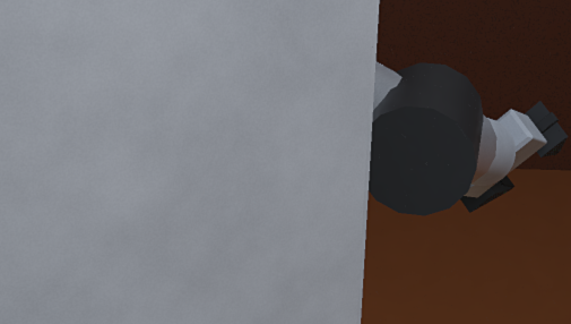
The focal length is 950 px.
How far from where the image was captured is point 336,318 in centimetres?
42.7

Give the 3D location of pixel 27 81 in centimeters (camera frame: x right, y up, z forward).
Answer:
(-8.2, 2.6, 30.4)

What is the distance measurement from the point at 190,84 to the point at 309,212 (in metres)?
0.085

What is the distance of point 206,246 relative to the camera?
14.54 inches

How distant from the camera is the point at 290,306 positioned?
1.337 feet

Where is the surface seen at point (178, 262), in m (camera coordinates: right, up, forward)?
(-0.041, -0.039, 0.365)

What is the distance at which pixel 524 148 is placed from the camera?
784mm

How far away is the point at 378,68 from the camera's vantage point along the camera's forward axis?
2.294 feet

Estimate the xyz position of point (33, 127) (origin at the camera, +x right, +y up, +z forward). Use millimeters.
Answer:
(-82, 11, 311)

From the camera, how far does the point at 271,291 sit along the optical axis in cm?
39.8

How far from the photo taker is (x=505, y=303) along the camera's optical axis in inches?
99.46

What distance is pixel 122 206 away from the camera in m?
0.341

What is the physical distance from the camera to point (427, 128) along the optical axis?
629mm
